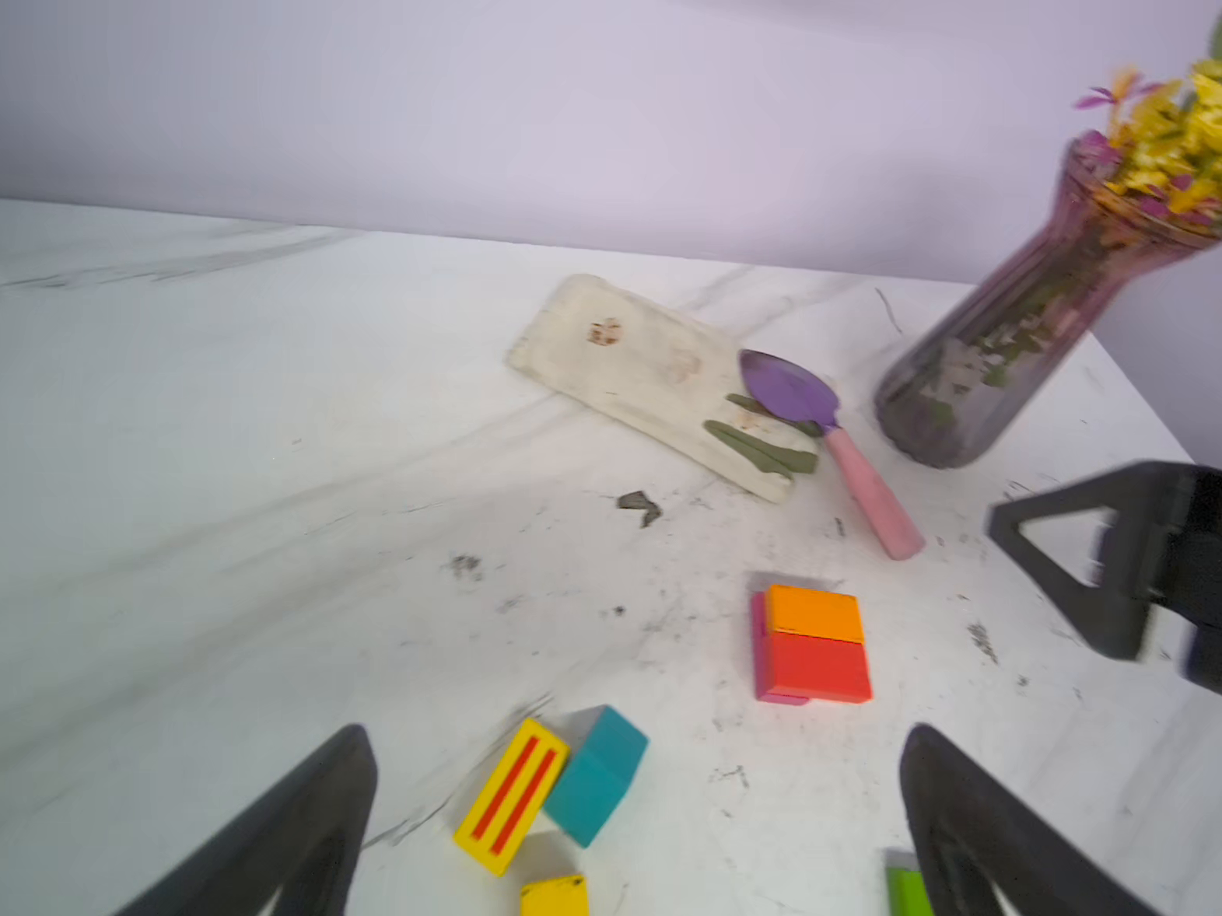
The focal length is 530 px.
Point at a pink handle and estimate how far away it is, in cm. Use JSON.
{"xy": [901, 539], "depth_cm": 37.6}
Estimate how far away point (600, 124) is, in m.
0.454
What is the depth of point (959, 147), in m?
0.517
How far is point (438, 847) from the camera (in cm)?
25.1
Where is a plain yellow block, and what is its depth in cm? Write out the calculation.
Location: (554, 902)
Opposite edges: (521, 904), (587, 904)
Size in pixels = 587 - 521 = 66 px
Real size ≈ 2.8 cm
Depth = focal length · real size / size in pixels = 530 · 2.8 / 66 = 22.5 cm
